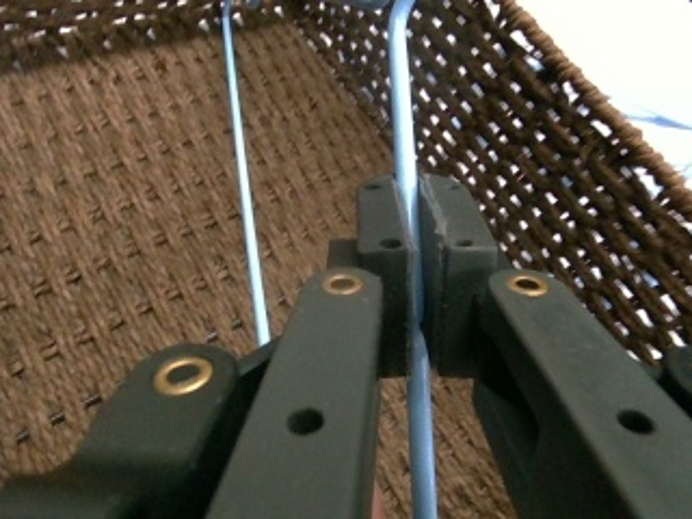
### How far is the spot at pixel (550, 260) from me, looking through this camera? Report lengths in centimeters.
22.1 cm

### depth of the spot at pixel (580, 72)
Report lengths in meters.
0.178 m

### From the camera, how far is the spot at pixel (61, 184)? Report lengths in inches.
9.0 in

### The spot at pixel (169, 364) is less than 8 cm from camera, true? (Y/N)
Y

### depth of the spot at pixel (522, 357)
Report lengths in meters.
0.066 m

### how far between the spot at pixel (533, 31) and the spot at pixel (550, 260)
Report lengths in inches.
4.1 in

